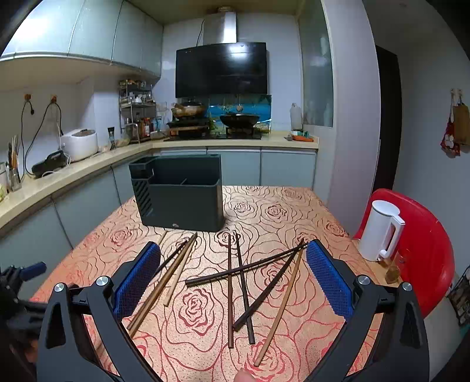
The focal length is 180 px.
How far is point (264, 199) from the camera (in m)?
0.56
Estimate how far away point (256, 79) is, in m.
1.33
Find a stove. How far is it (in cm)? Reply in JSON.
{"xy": [196, 132], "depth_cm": 136.1}
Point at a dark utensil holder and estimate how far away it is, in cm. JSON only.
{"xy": [182, 202], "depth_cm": 38.0}
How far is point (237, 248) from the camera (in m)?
0.35
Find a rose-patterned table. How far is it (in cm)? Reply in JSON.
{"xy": [279, 214], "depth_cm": 46.8}
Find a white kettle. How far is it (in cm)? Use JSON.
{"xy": [382, 228], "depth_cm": 49.3}
